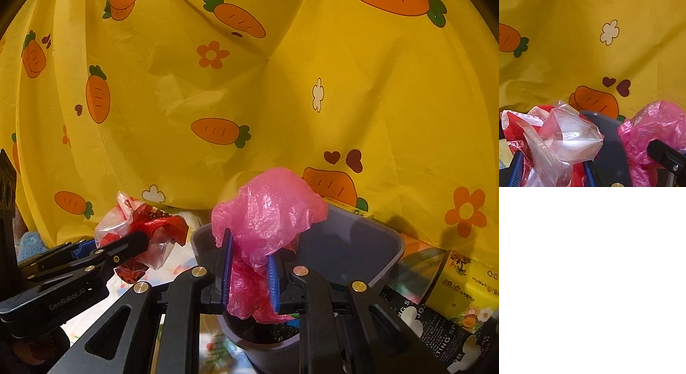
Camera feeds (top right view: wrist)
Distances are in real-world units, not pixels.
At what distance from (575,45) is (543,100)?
0.22 metres

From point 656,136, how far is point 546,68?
459 mm

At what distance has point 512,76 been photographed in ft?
1.61

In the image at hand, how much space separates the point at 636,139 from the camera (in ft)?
0.52

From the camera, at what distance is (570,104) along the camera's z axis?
52.3 centimetres

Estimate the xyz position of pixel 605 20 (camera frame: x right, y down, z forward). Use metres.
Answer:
(0.044, -0.196, 0.438)

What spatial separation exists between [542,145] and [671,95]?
0.40 metres

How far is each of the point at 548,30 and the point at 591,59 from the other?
6.45 inches

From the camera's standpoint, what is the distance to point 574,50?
50.0 centimetres

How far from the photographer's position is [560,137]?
0.341ft

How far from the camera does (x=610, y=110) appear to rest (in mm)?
517

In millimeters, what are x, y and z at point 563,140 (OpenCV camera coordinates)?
(-17, 29, 103)

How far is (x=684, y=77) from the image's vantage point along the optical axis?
1.261 ft

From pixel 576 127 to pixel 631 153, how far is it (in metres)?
0.08

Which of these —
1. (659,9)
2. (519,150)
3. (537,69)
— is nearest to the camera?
(519,150)

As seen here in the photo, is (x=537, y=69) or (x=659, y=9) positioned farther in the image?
(x=537, y=69)

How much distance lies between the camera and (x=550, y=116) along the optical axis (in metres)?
0.11

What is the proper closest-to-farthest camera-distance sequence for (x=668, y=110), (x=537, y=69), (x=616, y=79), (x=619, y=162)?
(x=668, y=110)
(x=619, y=162)
(x=616, y=79)
(x=537, y=69)

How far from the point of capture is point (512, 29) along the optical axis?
1.397 feet

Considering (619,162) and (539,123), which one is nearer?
(539,123)

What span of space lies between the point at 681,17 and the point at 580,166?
1.318ft

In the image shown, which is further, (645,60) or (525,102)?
(525,102)

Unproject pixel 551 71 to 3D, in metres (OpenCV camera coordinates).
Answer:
(-0.131, -0.072, 0.550)
